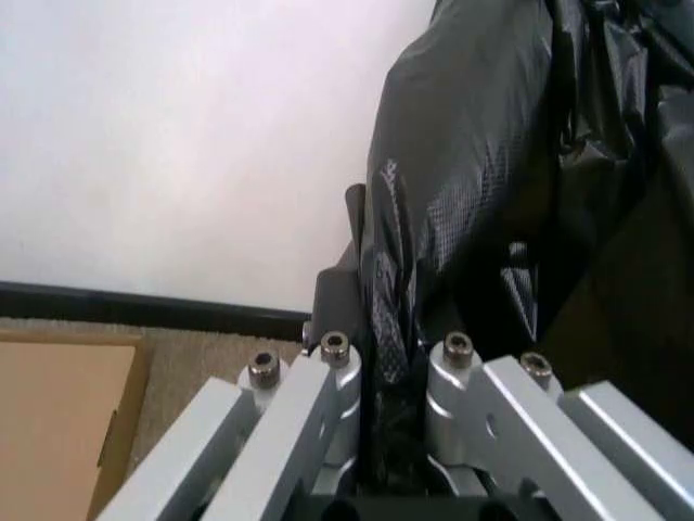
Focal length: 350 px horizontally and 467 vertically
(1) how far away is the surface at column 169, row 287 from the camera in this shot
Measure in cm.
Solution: 49cm.
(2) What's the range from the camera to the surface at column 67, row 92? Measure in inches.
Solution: 13in.
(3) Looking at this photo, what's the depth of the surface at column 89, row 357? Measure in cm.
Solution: 44cm.
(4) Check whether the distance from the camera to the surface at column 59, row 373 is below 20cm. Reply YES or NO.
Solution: NO.
